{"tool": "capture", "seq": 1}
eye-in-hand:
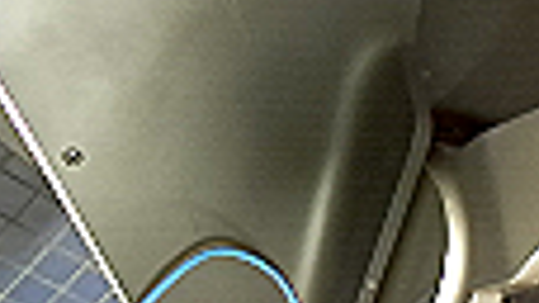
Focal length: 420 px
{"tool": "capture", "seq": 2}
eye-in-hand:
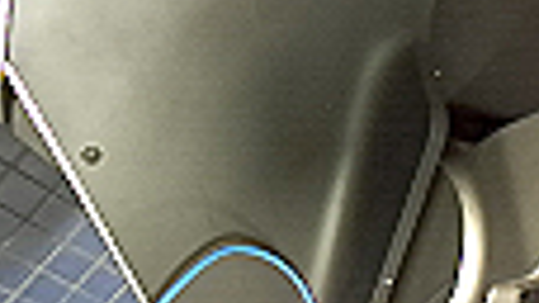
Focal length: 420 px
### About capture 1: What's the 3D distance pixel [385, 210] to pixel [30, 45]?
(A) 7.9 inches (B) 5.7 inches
(A)

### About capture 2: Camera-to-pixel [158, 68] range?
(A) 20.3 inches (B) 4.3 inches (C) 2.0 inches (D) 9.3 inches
(D)

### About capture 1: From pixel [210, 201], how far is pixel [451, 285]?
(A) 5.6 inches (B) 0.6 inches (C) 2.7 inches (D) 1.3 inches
(A)

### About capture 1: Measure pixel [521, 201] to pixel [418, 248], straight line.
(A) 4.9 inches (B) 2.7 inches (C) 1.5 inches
(B)

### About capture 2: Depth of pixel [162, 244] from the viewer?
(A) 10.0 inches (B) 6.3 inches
(A)

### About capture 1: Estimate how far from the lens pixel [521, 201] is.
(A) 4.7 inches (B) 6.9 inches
(B)

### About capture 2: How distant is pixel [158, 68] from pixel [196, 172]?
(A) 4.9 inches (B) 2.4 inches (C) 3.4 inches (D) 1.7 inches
(B)

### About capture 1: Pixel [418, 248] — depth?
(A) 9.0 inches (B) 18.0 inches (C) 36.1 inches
(A)

